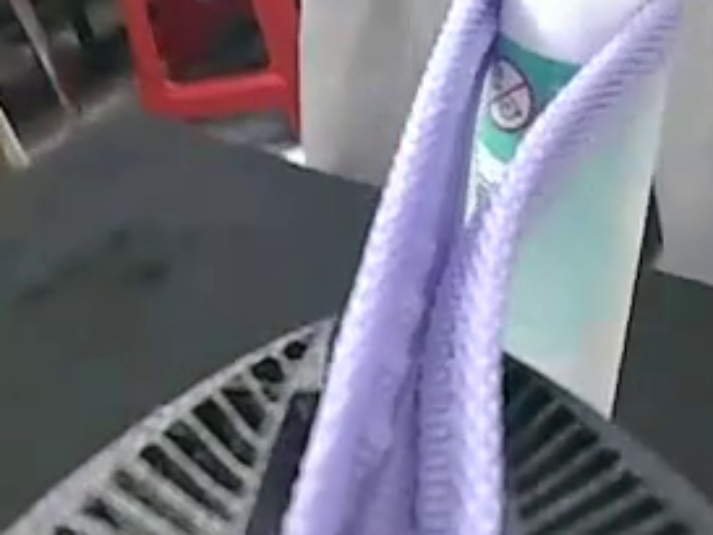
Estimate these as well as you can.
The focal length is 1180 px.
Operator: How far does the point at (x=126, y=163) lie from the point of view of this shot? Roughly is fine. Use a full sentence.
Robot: The picture puts the point at (x=126, y=163) at a depth of 814 millimeters.
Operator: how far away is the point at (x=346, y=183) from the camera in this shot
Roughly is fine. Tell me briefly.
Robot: The depth of the point at (x=346, y=183) is 734 millimeters.
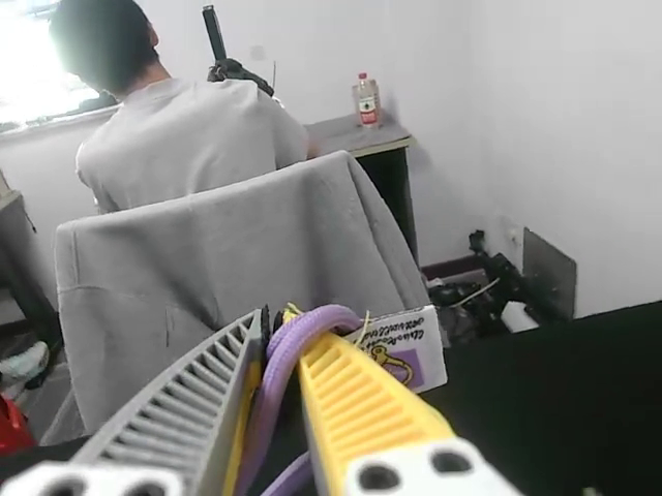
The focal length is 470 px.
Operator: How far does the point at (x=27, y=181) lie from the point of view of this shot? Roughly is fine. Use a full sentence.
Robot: The picture puts the point at (x=27, y=181) at a depth of 2177 millimeters.
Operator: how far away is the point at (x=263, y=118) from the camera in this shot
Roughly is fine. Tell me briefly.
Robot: The depth of the point at (x=263, y=118) is 853 millimeters.
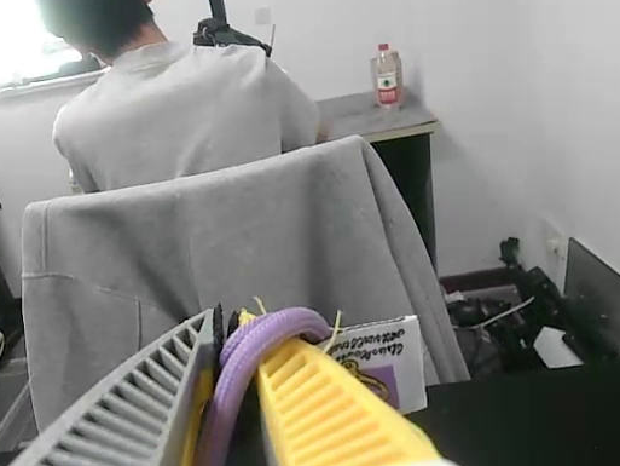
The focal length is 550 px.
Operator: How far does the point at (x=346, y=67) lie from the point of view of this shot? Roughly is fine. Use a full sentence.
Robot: The picture puts the point at (x=346, y=67) at a depth of 2051 millimeters.
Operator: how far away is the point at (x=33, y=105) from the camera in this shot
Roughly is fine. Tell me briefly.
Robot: The depth of the point at (x=33, y=105) is 2162 millimeters.
